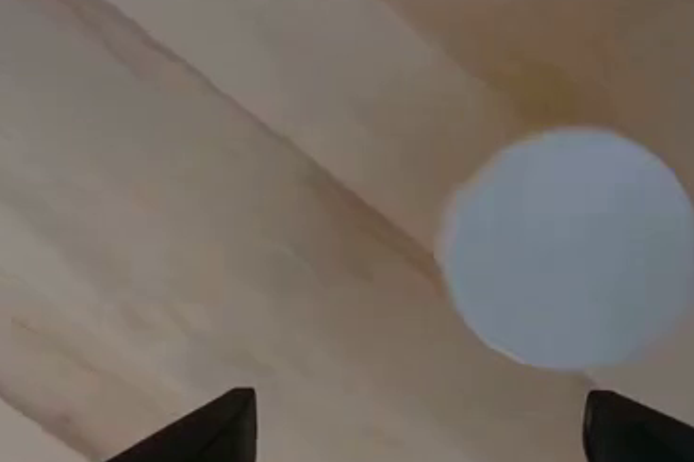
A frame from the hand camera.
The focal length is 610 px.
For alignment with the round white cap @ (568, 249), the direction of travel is right.
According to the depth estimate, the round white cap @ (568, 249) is 11.4 cm from the camera.
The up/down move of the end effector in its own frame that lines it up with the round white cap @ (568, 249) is 2.8 cm up.
